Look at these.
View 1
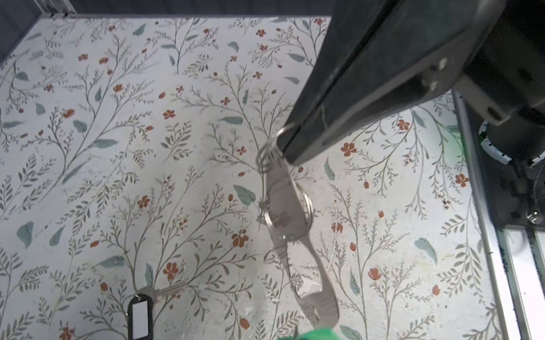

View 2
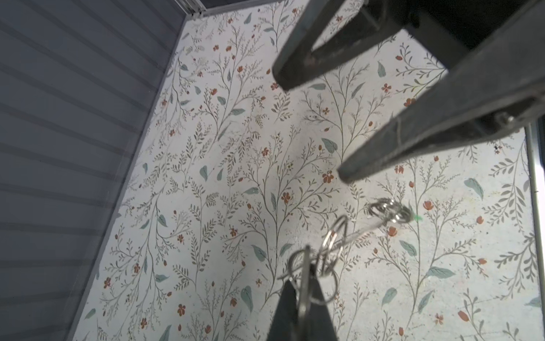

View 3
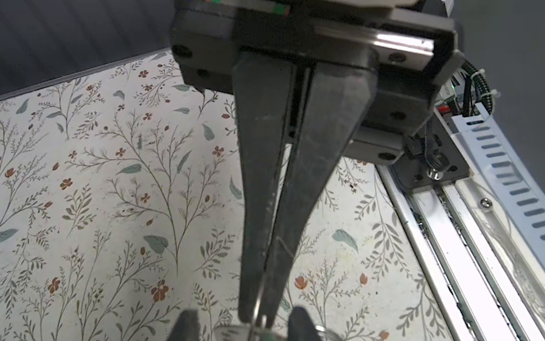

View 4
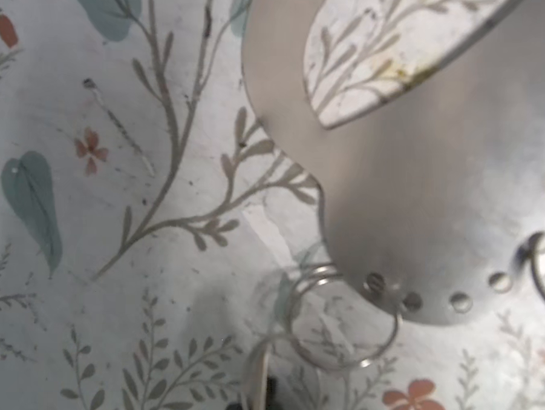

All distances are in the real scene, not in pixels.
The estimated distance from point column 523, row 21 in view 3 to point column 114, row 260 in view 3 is 58 cm.
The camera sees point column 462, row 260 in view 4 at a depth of 9 cm.
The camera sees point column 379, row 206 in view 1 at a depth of 33 cm.
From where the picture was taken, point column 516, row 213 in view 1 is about 29 cm away.
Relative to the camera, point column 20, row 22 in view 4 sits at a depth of 10 cm.
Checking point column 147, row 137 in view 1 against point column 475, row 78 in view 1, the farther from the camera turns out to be point column 147, row 137 in view 1.
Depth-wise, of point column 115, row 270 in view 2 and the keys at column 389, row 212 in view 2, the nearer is the keys at column 389, row 212 in view 2.
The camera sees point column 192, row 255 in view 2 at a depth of 46 cm.
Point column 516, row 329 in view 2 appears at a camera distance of 24 cm.
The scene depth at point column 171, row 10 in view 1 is 65 cm.
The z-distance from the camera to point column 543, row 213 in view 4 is 8 cm.
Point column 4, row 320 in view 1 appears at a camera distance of 32 cm.
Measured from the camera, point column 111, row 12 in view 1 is 68 cm away.
